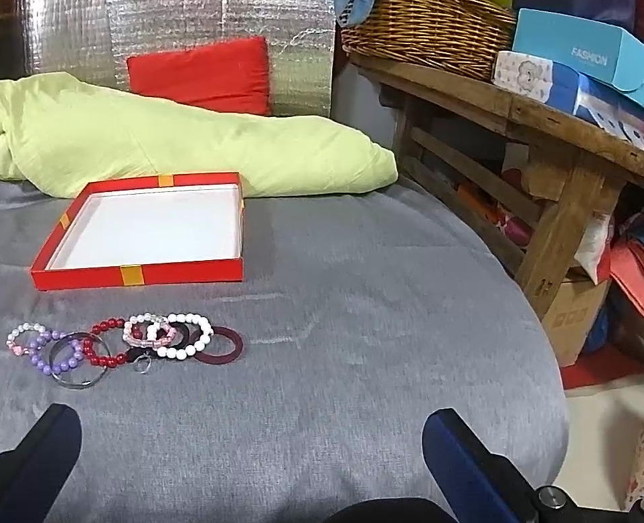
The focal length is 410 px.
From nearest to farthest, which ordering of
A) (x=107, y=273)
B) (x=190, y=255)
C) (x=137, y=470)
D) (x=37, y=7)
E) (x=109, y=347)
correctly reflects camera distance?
(x=137, y=470)
(x=109, y=347)
(x=107, y=273)
(x=190, y=255)
(x=37, y=7)

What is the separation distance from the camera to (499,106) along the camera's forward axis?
0.519 m

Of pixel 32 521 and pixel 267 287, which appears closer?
pixel 32 521

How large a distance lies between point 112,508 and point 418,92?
874mm

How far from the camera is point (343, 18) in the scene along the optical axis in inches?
30.02

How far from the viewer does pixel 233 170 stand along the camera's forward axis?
663mm

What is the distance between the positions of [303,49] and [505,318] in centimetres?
97.6

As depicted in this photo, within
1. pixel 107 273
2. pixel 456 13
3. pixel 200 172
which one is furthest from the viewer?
pixel 456 13

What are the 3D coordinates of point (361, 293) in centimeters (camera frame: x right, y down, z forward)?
(4.6, 3.8, 48.1)

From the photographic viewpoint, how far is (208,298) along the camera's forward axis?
436 mm

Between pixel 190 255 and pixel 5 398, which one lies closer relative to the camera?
pixel 5 398

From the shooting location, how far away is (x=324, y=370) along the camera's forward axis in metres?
0.376

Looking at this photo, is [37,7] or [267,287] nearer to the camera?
[267,287]

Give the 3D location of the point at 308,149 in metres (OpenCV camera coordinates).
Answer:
(-0.018, -0.191, 0.684)

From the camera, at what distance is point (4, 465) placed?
6.0 cm

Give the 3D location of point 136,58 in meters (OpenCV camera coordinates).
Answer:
(-0.520, -0.619, 1.026)

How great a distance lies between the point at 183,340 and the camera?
14.65 inches

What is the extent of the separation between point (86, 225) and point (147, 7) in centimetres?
84.1

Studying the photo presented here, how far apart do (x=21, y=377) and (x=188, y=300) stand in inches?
7.80

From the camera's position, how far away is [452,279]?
543 millimetres

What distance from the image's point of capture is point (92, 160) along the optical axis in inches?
24.15

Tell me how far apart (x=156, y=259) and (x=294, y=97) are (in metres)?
0.875

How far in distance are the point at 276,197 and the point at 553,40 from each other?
63.1 cm
